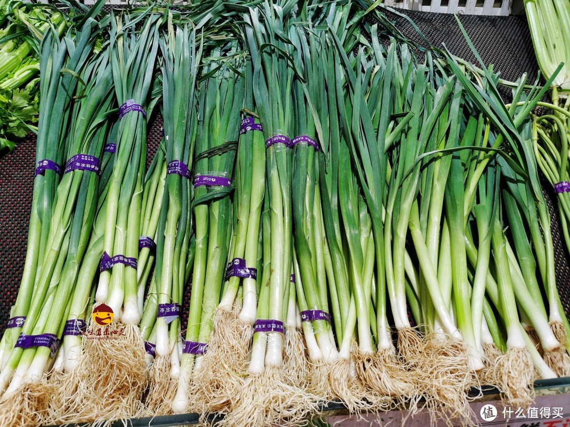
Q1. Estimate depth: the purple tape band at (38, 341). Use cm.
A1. Depth: 59.7 cm.

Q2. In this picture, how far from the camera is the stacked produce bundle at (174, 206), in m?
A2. Depth: 0.704 m.

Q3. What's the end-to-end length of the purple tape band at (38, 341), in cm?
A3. I make the purple tape band at (38, 341) about 5.2 cm.

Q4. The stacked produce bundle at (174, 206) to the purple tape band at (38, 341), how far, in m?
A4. Somewhere around 0.246 m.

